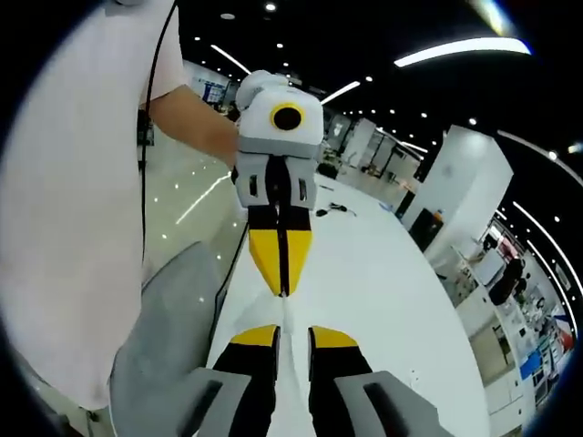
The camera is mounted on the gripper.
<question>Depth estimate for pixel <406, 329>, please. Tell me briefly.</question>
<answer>557 millimeters.</answer>
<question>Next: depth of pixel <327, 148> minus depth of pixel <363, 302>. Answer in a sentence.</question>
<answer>It's 4885 millimeters deeper.</answer>
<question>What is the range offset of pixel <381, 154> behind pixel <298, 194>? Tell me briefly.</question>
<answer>Estimated 5368 millimeters.</answer>
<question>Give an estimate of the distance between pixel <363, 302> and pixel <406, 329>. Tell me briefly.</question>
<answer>About 214 millimeters.</answer>
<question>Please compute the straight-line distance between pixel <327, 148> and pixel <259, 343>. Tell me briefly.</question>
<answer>Approximately 6137 millimeters.</answer>
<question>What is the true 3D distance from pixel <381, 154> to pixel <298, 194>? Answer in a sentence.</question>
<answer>That's roughly 6666 millimeters.</answer>
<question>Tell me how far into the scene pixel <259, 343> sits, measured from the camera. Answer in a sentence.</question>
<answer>It's about 82 millimeters away.</answer>
